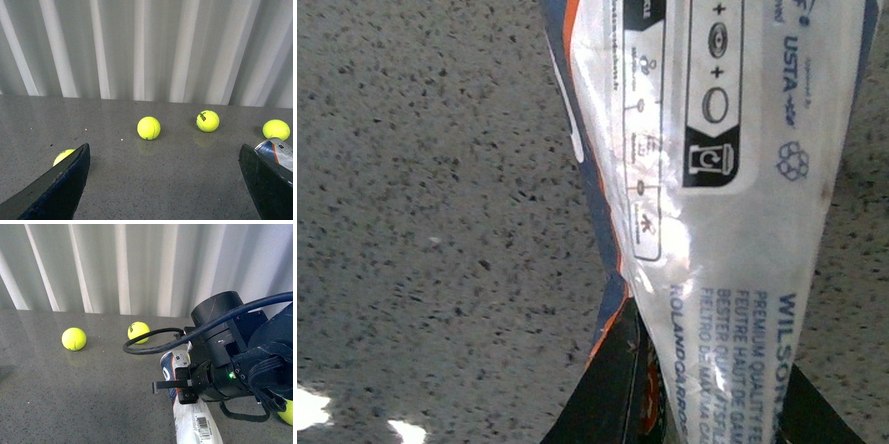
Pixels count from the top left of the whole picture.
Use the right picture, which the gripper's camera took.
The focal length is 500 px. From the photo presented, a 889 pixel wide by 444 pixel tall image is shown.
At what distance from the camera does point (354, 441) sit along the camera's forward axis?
0.169m

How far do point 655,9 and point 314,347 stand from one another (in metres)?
0.164

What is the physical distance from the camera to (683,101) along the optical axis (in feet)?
0.199

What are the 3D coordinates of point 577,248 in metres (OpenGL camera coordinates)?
(-0.004, -0.008, -0.157)

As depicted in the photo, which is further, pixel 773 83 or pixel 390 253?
pixel 390 253

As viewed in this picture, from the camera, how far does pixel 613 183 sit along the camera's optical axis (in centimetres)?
6.9

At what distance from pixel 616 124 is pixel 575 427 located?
40 millimetres

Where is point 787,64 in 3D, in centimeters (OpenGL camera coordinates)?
(2.3, 1.9, -5.7)

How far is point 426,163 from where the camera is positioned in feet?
0.549

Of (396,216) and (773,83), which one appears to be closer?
(773,83)

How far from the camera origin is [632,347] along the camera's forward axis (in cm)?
8.0

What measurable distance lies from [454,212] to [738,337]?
122 millimetres

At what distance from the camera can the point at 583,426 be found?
66 mm

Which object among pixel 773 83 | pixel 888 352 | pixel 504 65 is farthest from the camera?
pixel 504 65

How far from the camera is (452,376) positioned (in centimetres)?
16.4

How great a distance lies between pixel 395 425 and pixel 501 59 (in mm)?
123

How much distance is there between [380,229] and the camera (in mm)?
170
